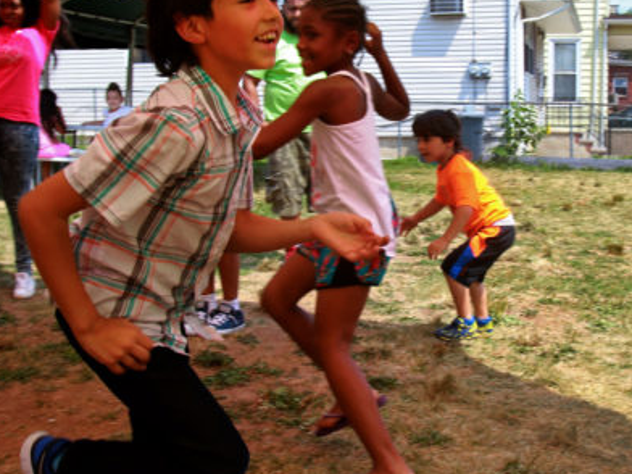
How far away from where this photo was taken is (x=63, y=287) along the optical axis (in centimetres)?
192

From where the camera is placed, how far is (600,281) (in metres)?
6.01

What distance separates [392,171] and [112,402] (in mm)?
9654

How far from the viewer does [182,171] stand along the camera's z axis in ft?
6.53

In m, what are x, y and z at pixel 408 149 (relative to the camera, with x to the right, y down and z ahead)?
(1.93, -1.83, 16.94)

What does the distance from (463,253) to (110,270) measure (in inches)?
112

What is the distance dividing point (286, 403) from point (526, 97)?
56.1 ft

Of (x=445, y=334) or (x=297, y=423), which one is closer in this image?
(x=297, y=423)

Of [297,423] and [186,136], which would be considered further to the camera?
[297,423]

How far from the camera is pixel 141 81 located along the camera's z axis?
20.0 m

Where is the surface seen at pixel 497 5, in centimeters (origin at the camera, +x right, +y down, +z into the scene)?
(379, -485, 1667)

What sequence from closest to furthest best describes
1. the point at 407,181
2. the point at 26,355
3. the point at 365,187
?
the point at 365,187 < the point at 26,355 < the point at 407,181

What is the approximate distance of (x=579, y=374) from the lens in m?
4.16

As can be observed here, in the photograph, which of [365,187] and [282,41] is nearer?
[365,187]

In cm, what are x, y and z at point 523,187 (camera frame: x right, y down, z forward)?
(287, -68, 1117)

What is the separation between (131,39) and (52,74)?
24.9 feet

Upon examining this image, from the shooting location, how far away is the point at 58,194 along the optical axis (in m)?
1.90

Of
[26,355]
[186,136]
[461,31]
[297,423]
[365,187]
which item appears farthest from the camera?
[461,31]

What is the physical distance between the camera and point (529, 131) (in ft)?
51.9

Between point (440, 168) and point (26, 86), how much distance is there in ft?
8.75

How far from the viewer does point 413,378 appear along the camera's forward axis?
13.6ft

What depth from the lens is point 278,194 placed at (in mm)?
5295

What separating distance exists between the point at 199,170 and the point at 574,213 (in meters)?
7.52
